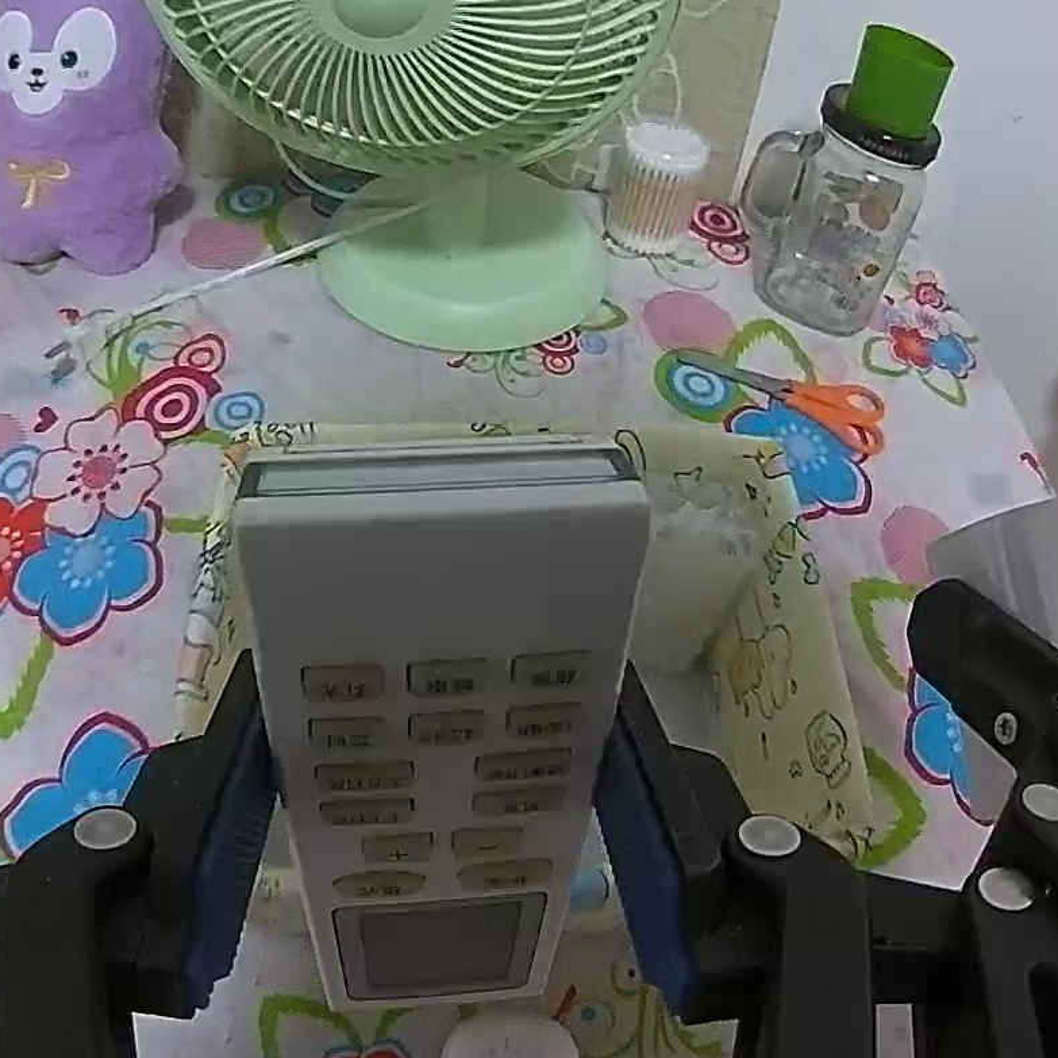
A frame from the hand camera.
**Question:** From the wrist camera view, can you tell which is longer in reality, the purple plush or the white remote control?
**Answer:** purple plush

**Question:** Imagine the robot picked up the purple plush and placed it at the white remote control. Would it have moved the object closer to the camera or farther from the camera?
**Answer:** closer

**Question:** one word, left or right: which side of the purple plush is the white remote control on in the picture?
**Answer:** right

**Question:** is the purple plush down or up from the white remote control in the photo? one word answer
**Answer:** up

